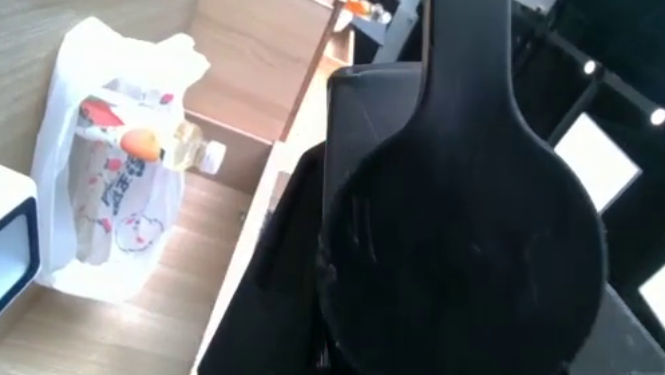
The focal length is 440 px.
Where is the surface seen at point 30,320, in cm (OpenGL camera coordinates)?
(-40.5, -17.9, -61.2)

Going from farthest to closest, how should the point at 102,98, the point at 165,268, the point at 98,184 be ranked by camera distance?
the point at 165,268
the point at 98,184
the point at 102,98

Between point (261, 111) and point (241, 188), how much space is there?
187mm

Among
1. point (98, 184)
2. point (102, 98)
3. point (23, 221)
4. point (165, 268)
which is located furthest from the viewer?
point (165, 268)

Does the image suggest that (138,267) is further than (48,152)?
Yes

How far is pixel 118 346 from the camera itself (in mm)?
635

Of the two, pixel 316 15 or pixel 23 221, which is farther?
pixel 316 15

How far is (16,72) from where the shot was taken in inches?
14.93

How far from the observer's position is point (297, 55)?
88.3 centimetres

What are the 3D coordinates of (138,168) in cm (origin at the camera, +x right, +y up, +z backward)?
(-25.9, 2.7, -60.2)

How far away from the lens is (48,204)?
1.485 ft

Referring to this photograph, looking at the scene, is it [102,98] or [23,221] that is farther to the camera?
[102,98]

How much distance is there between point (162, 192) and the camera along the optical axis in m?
0.623

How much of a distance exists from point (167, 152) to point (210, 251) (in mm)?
379

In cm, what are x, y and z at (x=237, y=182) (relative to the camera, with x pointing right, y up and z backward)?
(-21.3, 1.2, -100.7)

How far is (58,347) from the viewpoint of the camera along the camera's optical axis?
23.64 inches

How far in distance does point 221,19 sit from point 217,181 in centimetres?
35.0

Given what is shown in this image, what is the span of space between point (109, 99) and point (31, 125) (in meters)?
0.082

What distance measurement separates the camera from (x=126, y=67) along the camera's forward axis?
0.429 m

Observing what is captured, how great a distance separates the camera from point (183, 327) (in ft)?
2.295

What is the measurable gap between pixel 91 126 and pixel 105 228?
0.592ft

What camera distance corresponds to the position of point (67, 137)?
468 millimetres

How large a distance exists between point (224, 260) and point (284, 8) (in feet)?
1.622
